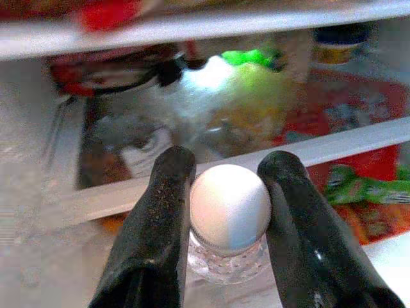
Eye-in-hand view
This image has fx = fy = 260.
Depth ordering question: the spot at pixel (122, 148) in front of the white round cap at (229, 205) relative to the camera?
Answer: No
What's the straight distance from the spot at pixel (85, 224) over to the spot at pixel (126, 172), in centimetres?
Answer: 7.7 cm
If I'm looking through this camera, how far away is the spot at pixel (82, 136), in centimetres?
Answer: 31.1 cm
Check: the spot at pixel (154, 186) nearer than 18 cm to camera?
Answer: Yes
